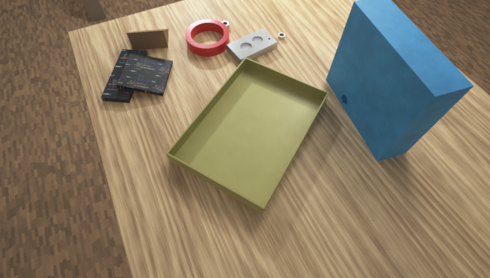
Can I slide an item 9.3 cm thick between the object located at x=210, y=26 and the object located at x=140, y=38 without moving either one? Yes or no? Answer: no
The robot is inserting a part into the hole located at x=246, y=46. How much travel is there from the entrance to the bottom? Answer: 0.4 cm
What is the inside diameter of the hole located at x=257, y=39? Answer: 2.5 cm
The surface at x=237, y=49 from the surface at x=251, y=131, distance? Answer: 20.8 cm
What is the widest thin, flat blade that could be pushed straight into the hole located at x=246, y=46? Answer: 2.6 cm
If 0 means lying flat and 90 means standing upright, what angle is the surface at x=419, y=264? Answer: 0 deg
